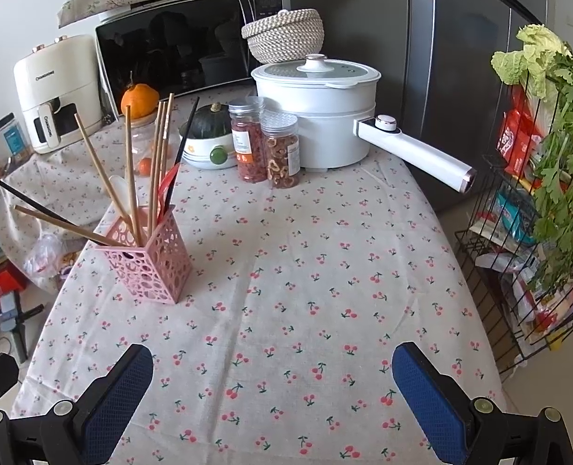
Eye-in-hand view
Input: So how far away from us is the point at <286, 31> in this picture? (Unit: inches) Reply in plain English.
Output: The distance from the camera to the point at <286, 31> comes out to 17.9 inches.
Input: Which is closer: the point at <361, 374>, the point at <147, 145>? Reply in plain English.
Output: The nearer to the camera, of the point at <361, 374> and the point at <147, 145>, is the point at <361, 374>.
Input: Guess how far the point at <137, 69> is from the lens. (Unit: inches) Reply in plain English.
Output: The estimated depth of the point at <137, 69> from the camera is 20.4 inches.
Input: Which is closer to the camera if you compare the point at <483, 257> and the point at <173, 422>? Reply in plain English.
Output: In the comparison between the point at <483, 257> and the point at <173, 422>, the closer to the camera is the point at <173, 422>.
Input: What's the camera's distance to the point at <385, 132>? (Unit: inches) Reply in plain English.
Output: Seen from the camera, the point at <385, 132> lies at a depth of 16.4 inches.
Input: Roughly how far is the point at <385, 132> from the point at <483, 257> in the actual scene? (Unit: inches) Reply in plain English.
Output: As the crow flies, the point at <385, 132> to the point at <483, 257> is 11.6 inches.
